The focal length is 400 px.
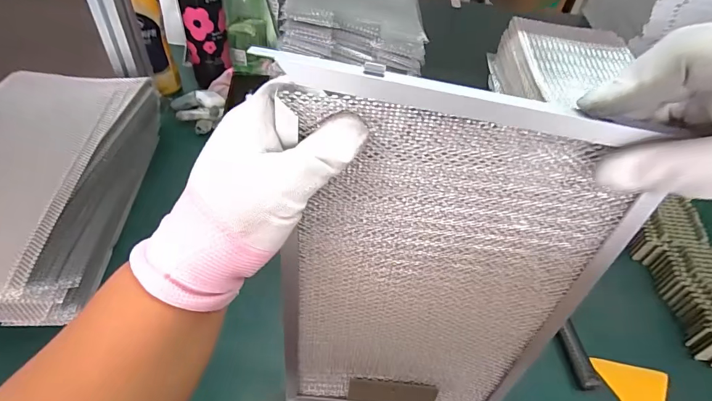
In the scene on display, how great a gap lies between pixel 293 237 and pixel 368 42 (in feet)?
1.42

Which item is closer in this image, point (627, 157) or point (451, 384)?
point (627, 157)

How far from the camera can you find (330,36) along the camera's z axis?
0.58 m

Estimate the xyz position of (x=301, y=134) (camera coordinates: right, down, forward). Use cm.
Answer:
(-2.9, -3.4, 21.0)

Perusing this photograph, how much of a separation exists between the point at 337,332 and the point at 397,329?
0.05 metres

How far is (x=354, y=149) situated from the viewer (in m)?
0.20

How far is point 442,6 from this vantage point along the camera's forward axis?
1215mm

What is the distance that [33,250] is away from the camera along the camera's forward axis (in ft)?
1.24

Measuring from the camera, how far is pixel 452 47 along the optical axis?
126.7 centimetres

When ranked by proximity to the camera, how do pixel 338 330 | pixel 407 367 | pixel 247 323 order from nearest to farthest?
pixel 338 330, pixel 407 367, pixel 247 323

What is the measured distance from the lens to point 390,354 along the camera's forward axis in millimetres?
365

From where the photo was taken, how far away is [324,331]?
334 millimetres

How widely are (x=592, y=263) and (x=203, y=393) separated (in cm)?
35.8

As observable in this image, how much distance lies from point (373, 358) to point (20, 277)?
0.33 metres

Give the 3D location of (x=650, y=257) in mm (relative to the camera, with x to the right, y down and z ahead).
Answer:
(399, 78, 553)

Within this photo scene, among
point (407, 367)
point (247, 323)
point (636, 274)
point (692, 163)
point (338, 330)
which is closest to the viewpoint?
point (692, 163)

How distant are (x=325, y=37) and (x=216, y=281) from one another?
463 mm

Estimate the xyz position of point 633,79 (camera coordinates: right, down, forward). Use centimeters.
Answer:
(11.9, -5.2, 17.6)

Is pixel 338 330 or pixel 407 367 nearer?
pixel 338 330

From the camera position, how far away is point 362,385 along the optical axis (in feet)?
1.29

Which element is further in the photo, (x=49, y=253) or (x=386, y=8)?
(x=386, y=8)

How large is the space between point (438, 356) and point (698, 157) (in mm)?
255

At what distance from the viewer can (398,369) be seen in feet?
1.24
